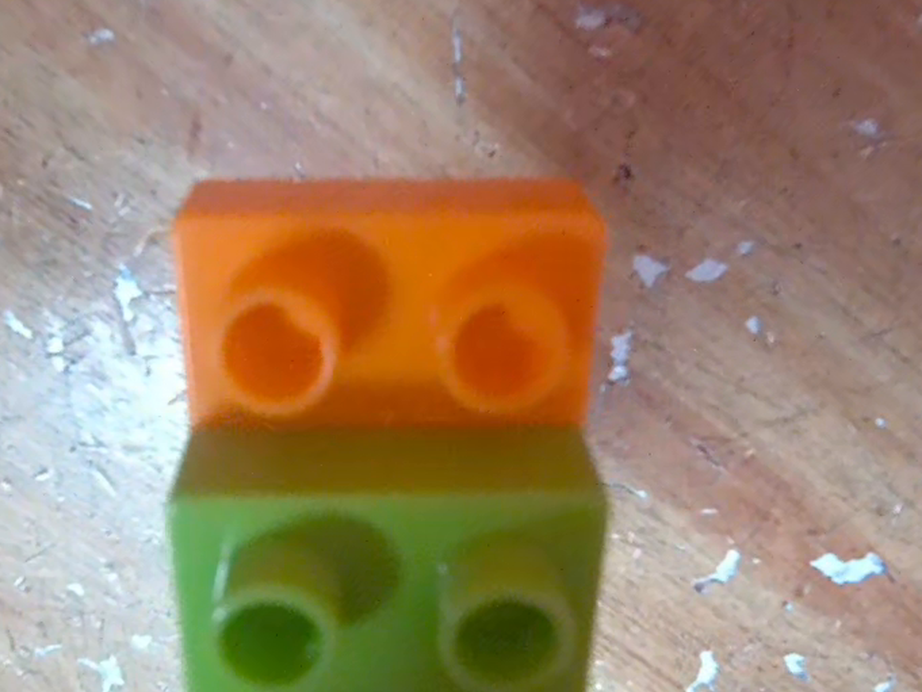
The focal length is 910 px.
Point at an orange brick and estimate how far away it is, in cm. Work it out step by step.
Position in the image: (337, 297)
Endpoints: (182, 304), (595, 304)
Apparent size = 595 - 182 = 413 px
Actual size ≈ 3.2 cm
Distance from the camera = focal length · actual size / apparent size = 910 · 3.2 / 413 = 7.1 cm
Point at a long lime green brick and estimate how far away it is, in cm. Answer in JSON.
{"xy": [382, 562], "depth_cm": 7.0}
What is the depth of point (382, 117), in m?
0.12
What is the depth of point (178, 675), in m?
0.17
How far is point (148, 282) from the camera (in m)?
0.14
